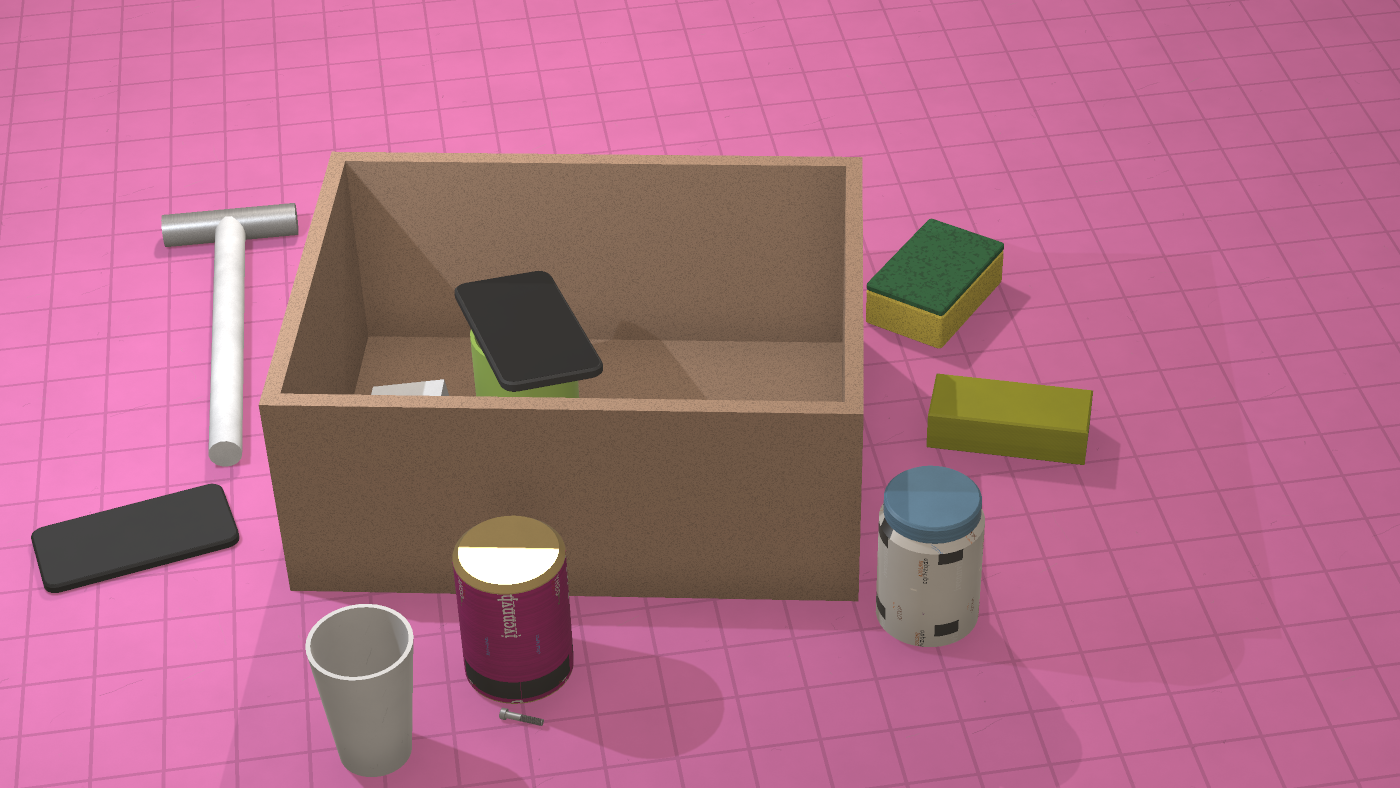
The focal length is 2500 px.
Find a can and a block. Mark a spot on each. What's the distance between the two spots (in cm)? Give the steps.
Can: pixel (514, 609), depth ≈ 161.5 cm
Block: pixel (1009, 419), depth ≈ 184.2 cm
Gap across the image ≈ 36.8 cm
Depth gap = 184.2 - 161.5 = 22.7 cm
Distance = √(gap across the image² + depth gap²) = √(36.8² + 22.7²) = 43.2 cm
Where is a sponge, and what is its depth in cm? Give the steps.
Position in the image: (934, 283)
Edge pixels: (899, 250), (970, 314)
Size in pixels = √((970 - 899)² + (314 - 250)²) = 96 px
Physical size ≈ 7.8 cm
Distance = focal length · physical size / size in pixels = 2500 · 7.8 / 96 = 203.1 cm
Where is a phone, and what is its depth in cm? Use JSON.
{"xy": [527, 331], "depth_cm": 181.5}
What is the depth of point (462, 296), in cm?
186.1
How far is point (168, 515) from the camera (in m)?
1.816
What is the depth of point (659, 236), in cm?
190.9
